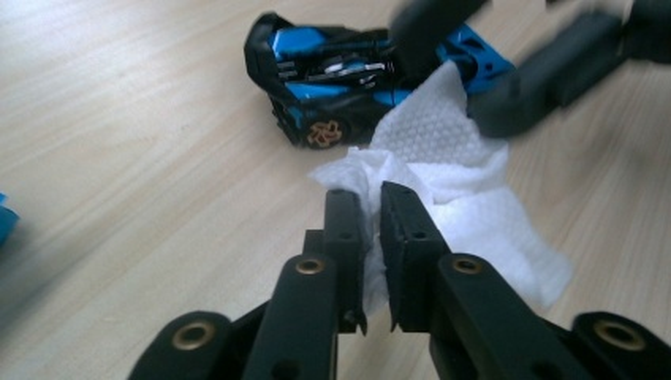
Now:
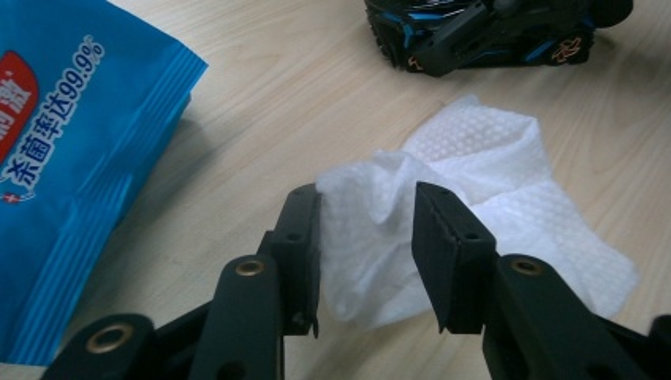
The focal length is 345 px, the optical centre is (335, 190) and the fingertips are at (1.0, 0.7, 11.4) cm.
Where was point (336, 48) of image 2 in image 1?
[227, 122]
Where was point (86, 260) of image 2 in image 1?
out of view
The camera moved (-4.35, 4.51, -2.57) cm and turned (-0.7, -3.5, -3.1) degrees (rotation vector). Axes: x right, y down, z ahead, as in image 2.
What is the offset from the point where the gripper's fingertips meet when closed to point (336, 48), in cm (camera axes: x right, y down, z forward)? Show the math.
Match in image 1: (227, 122)
Lens distortion: small
Without the rotation = (227, 122) rotated by (0.7, 3.5, 3.1) degrees = (253, 114)
Disparity in x = 253 − 336 = -83 px
Pixels from centre = 253 − 335 = -82 px
Depth = (focal length × move right − pixels from centre × move ahead) / disparity = (345 × (-4.35) − (-82) × (-2.57)) / (-83) = (-1500.75 − 210.74) / (-83) = -1711.49 / (-83) = 20.6 cm
Right of the camera = (x − centre x) × depth / focal length = (336 − 335) × 20.6 / 345 = 0.1 cm
Down from the camera = (y − centre y) × depth / focal length = (48 − 190) × 20.6 / 345 = -8.5 cm
Offset = (right, down, depth) − fingertips = (0.1, -8.5, 20.6) − (1.0, 0.7, 11.4) = (-0.9, -9.2, 9.2) cm
Between the fingers? no
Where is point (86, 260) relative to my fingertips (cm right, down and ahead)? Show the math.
Match in image 1: out of view, so can't triangulate
Depth by eye ≈ 10.0 cm
Right of the camera = (x − centre x) × depth / focal length = (86 − 335) × 10.0 / 345 = -7.2 cm
Down from the camera = (y − centre y) × depth / focal length = (260 − 190) × 10.0 / 345 = 2.0 cm
Offset = (right, down, depth) − fingertips = (-7.2, 2.0, 10.0) − (1.0, 0.7, 11.4) = (-8.2, 1.3, -1.4) cm
Between the fingers? no
